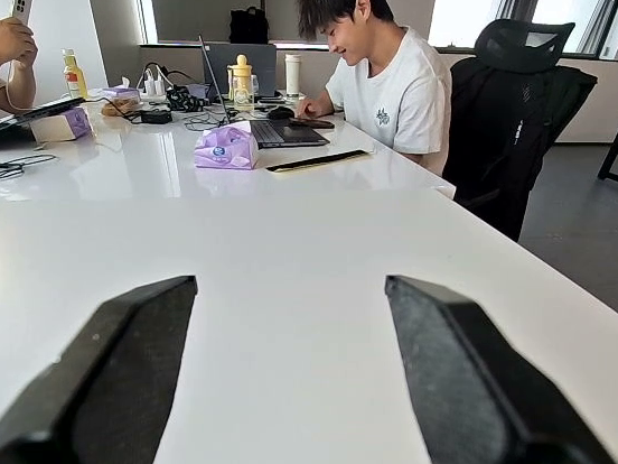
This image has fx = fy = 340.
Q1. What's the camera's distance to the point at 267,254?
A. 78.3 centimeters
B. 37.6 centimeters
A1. B

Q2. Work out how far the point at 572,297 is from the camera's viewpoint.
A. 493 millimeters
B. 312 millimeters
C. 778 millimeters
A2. B

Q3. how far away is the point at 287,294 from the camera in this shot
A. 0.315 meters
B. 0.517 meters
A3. A

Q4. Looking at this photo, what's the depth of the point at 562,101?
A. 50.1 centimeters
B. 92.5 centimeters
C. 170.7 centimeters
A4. B

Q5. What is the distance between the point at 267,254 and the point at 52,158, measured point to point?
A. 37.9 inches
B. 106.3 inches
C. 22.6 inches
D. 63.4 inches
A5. C

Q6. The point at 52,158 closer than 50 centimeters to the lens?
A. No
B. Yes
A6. A

